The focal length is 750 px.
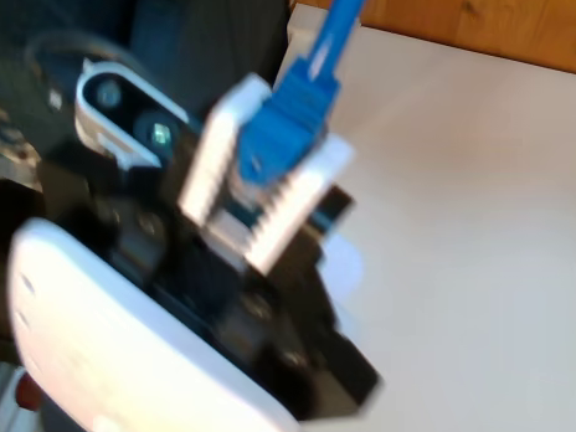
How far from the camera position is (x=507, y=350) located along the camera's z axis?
1766 mm

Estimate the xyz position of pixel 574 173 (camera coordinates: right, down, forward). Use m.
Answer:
(0.762, -0.114, 1.975)

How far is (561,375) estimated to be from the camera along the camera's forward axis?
5.718 ft

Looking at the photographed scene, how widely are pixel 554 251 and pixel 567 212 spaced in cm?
12.2

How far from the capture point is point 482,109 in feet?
6.79

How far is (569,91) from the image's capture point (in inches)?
82.27

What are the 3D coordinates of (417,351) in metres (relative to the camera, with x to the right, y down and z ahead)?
(0.303, 0.318, 1.765)

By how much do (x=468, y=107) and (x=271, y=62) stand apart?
56.7 centimetres

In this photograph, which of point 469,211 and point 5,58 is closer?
point 5,58

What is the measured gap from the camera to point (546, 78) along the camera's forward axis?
2.11 m

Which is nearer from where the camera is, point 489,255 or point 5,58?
point 5,58

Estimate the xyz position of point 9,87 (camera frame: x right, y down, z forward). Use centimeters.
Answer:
(-40.0, -18.6, 112.3)

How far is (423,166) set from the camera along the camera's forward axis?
1.99 metres

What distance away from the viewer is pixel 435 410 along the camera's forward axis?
171.7cm

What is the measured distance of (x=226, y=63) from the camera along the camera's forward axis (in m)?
1.61

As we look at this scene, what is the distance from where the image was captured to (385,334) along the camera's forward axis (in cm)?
178.3

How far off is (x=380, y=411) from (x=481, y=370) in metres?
0.26

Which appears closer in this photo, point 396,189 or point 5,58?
point 5,58

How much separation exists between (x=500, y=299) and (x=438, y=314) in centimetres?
15.9

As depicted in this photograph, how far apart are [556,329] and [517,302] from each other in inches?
4.33

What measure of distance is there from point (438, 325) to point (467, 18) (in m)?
0.88
